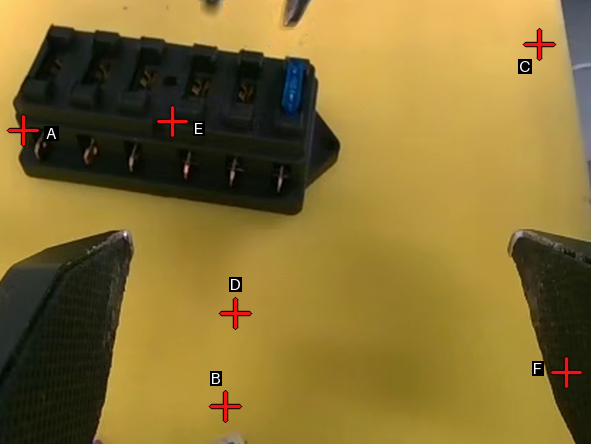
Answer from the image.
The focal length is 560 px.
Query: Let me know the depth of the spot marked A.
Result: About 16.9 centimeters.
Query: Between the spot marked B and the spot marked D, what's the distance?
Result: 2.7 centimeters
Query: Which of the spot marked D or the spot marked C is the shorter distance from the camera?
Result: The spot marked D, I think.
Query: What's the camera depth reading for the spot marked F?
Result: Maybe 8.7 centimeters.
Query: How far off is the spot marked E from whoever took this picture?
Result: I'd say 16.6 centimeters.
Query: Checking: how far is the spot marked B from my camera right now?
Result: I'd say 15.1 centimeters.
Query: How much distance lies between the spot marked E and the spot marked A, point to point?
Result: Close to 4.9 centimeters.
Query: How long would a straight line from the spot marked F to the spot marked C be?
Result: Approximately 19.8 centimeters.
